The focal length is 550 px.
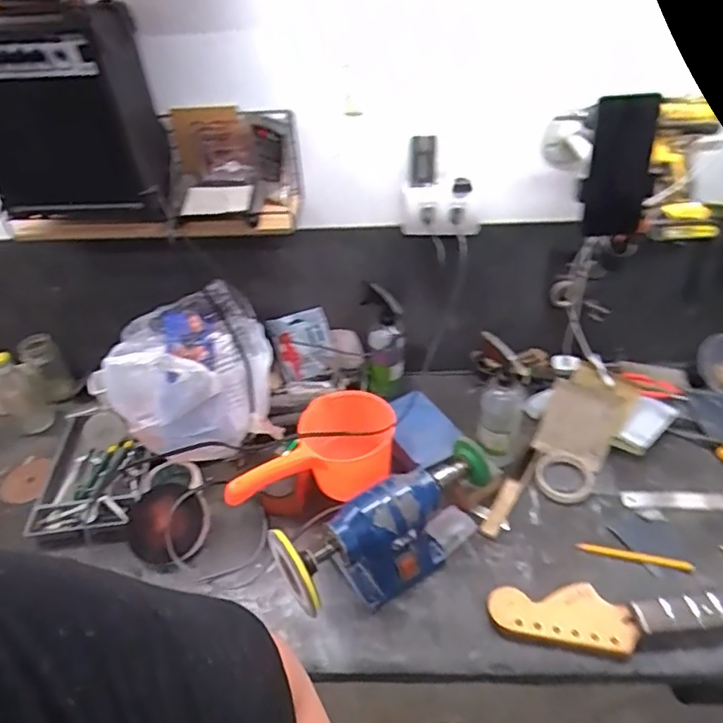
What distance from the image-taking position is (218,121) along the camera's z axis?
0.841 m

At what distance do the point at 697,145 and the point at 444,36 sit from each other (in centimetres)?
41.1

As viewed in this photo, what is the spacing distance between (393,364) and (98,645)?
899 mm

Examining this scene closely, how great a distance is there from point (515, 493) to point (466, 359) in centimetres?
34.3

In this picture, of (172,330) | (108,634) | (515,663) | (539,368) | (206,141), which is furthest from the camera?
(539,368)

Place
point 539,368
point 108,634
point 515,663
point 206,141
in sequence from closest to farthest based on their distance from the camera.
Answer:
point 108,634 → point 515,663 → point 206,141 → point 539,368

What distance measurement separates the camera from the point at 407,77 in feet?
2.889

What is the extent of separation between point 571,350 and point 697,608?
1.520ft

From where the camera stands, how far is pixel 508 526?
0.878m

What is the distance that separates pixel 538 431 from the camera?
100.2cm

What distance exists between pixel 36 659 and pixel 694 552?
90.6 cm

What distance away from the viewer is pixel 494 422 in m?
0.923

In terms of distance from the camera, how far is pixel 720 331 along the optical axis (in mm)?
1062

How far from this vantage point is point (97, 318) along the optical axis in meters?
1.129

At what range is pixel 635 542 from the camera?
838 millimetres

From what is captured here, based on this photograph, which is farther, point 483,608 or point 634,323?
point 634,323

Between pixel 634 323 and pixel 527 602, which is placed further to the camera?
pixel 634 323

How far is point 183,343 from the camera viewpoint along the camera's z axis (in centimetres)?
94.1

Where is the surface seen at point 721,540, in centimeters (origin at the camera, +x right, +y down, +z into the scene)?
(54.7, 27.2, 84.0)

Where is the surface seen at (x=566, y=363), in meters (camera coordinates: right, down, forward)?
(0.389, 0.003, 1.050)

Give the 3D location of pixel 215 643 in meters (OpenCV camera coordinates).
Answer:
(-0.070, 0.135, 0.266)

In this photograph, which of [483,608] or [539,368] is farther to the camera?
[539,368]

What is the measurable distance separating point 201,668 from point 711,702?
1534 millimetres
